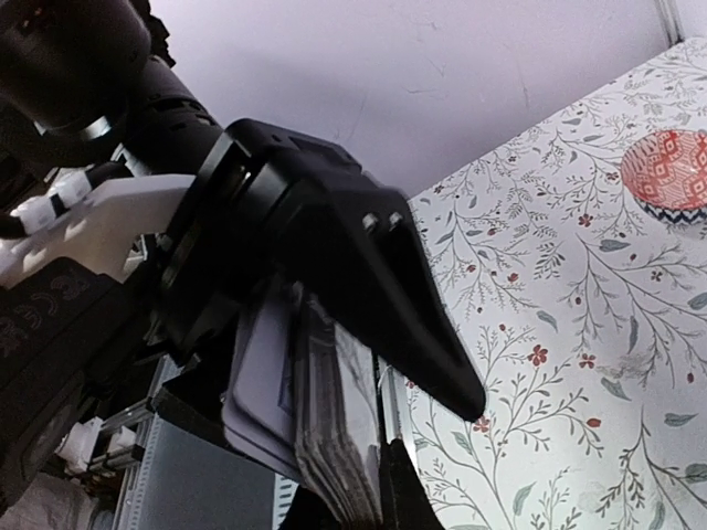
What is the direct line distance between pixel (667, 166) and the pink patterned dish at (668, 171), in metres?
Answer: It comes to 0.006 metres.
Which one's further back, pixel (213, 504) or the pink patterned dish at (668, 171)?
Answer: Pixel (213, 504) is deeper.
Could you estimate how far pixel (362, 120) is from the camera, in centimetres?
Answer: It's roughly 57.8 centimetres from the lens.
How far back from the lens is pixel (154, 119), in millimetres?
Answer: 119 millimetres from the camera.
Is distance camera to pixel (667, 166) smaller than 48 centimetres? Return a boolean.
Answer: True
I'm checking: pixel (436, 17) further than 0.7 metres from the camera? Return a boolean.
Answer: False
